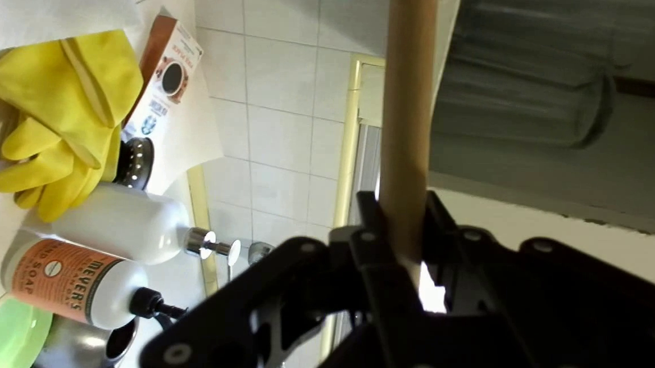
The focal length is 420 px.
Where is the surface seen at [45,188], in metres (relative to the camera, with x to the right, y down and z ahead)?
(-0.275, 0.004, 0.403)

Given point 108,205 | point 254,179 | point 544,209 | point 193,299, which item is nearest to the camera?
point 544,209

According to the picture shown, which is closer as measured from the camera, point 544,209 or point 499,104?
point 544,209

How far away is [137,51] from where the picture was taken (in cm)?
52.2

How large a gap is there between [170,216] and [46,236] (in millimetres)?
138

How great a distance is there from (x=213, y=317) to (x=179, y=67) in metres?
0.56

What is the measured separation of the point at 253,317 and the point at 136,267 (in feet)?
1.24

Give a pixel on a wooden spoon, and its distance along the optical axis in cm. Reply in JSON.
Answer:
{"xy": [410, 93], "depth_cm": 14.9}

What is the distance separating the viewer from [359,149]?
68.4cm

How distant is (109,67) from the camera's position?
1.447 ft

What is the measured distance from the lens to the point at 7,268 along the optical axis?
40.8 centimetres

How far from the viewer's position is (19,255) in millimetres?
409

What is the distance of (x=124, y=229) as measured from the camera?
1.400 feet

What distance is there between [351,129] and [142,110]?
0.30 meters

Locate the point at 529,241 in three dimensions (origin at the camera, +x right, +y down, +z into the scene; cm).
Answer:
(6.0, 1.7, 12.7)

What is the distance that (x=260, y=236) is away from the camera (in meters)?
0.85

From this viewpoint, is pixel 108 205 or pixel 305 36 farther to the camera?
pixel 305 36

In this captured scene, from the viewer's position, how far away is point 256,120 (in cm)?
68.0
